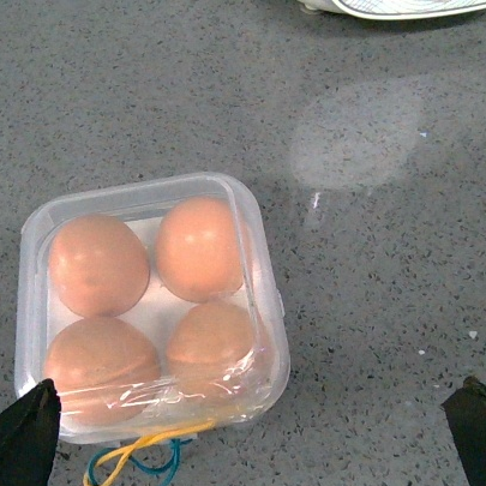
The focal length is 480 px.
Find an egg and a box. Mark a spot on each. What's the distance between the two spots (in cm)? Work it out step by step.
Egg: at (97, 258), depth ≈ 18.7 cm
Box: at (159, 405), depth ≈ 17.6 cm
Offset in the image plane ≈ 6.0 cm
Depth offset = 18.7 - 17.6 = 1.1 cm
Total distance = √(offset in the image plane² + depth offset²) = √(6.0² + 1.1²) = 6.1 cm
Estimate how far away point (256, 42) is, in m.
0.327
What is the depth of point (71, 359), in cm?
17.0
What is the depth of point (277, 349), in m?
0.181
